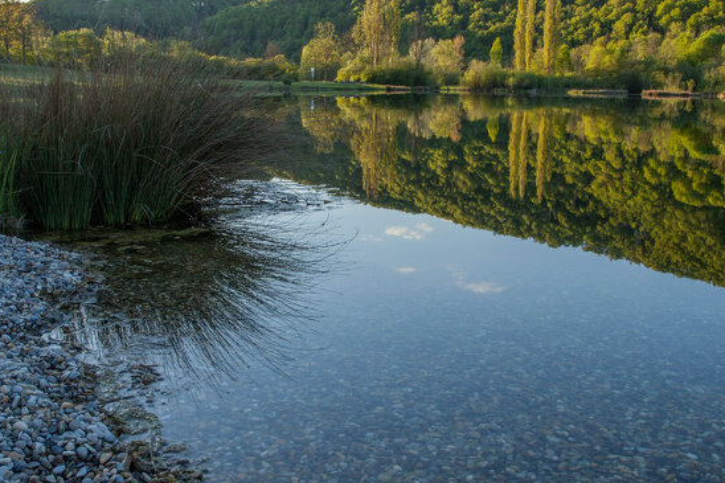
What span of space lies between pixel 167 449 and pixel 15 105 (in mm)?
6480

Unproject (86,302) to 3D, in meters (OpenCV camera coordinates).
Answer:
(-2.32, 0.51, 5.86)

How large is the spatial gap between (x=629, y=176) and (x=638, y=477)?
11.4 metres

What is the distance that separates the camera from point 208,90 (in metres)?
9.03

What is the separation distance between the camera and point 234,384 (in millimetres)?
4494

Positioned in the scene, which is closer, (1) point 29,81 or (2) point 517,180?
(1) point 29,81

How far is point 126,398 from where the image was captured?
420cm

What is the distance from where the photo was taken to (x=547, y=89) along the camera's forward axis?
6113 cm

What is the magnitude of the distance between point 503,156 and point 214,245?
1046 cm

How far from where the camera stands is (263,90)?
1090 cm

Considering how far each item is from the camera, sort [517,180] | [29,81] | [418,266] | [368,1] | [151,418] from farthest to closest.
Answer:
[368,1], [517,180], [29,81], [418,266], [151,418]

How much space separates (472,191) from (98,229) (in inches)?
257

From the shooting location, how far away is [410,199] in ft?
38.3

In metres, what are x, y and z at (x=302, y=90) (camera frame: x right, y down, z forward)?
(-4.17, -10.21, 48.20)

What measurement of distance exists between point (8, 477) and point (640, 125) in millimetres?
27430

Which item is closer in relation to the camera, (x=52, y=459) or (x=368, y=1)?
(x=52, y=459)

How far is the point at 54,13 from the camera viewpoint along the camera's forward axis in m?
13.3

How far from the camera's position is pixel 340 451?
144 inches

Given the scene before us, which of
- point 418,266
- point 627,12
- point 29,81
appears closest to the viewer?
point 418,266

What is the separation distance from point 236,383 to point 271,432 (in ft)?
2.40

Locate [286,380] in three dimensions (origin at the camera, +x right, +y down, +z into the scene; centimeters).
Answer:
(-50, 90, 457)

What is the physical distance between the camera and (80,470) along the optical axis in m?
3.24

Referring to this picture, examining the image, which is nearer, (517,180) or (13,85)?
(13,85)
